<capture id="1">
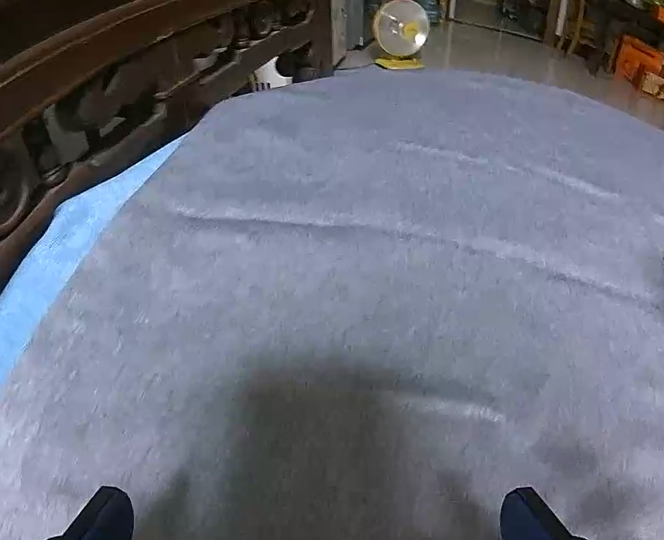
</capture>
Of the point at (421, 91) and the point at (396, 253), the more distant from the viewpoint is the point at (421, 91).
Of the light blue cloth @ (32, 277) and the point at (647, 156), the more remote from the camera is the point at (647, 156).
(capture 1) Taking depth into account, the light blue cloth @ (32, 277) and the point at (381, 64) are 97.8 inches apart.
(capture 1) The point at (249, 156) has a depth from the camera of 12.2 inches.
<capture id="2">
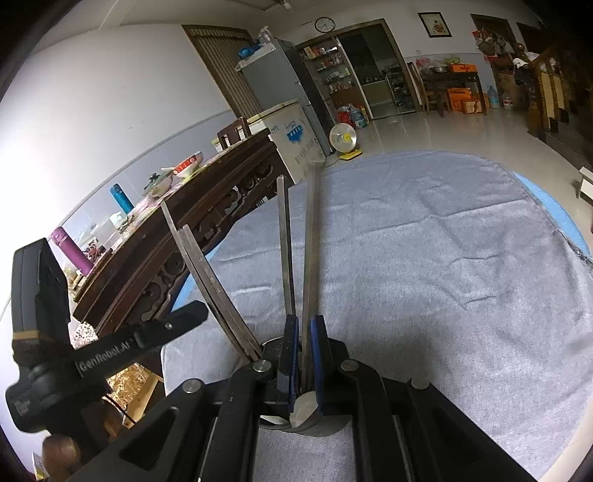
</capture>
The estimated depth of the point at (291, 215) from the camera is 22.4 inches.
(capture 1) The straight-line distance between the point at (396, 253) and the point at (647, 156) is 14.5 inches.
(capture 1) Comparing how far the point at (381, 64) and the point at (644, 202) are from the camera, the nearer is the point at (644, 202).
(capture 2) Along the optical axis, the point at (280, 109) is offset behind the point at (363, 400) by 66.8 inches.
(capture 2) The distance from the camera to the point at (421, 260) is 11.7 inches.
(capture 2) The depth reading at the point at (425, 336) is 8.7 inches.
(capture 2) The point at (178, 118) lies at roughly 59.4 inches from the camera.
